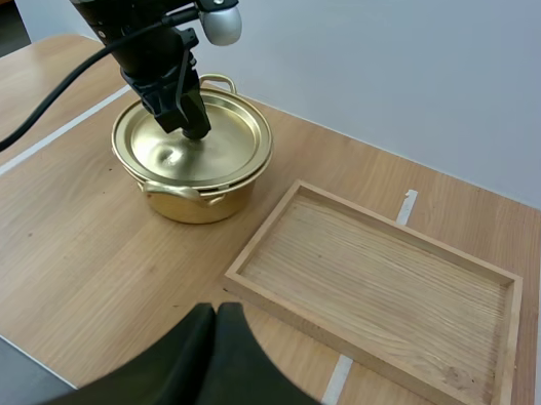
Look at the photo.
Estimate the depth separation of the spot at pixel (238,122) relative to the shallow wooden tray at (507,301).
Options: 0.038m | 0.069m
-> 0.069m
Estimate the depth separation of the spot at pixel (351,154) relative to the spot at pixel (426,369).
Options: 0.100m | 0.209m
-> 0.209m
Has the spot at pixel (526,88) got more than 0.2m of space between it and the camera?
Options: No | Yes
-> Yes
Give me the depth of the spot at pixel (115,193).
Options: 0.289m | 0.461m
-> 0.461m
distance from camera to the spot at pixel (248,146)?
Options: 0.842m | 0.224m | 0.435m
-> 0.435m
